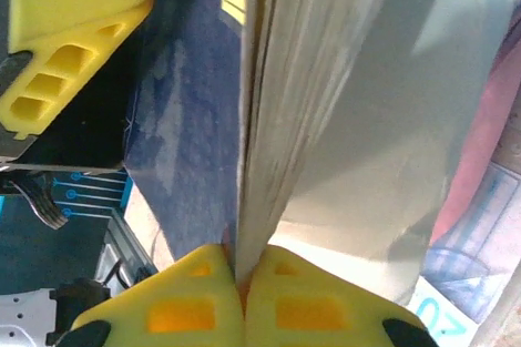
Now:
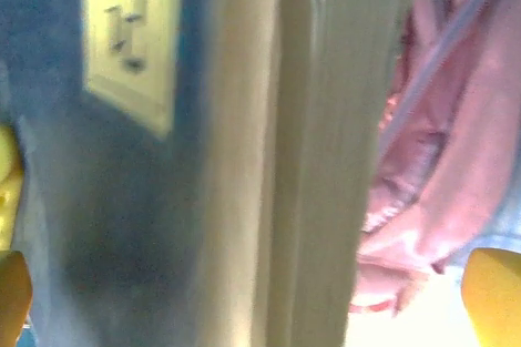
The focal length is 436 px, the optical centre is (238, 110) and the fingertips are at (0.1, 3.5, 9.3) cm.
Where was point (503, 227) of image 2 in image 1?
[452, 243]
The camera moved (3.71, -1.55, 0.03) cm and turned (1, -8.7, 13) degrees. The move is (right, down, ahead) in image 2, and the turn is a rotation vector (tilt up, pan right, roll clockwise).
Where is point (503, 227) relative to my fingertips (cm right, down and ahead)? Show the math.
Same point in image 1: (452, 243)
Lens distortion: small
With the camera's turn undone = (452, 243) rotated by (-1, 8.7, -13) degrees = (572, 200)
Disparity in x = 572 - 503 = 69 px
Pixels from centre = 572 - 238 = 334 px
Depth = (focal length * move right - pixels from centre * move ahead) / disparity = (436 * 3.71 - 334 * 0.03) / 69 = (1617.56 - 10.02) / 69 = 1607.54 / 69 = 23.3 cm
Right of the camera ~ 14.4 cm
Down from the camera ~ 6.3 cm
From the fingertips = (right, down, depth) - fingertips = (14.4, 6.3, 23.3) - (0.1, 3.5, 9.3) = (14.3, 2.8, 14.0) cm
Between the fingers? no
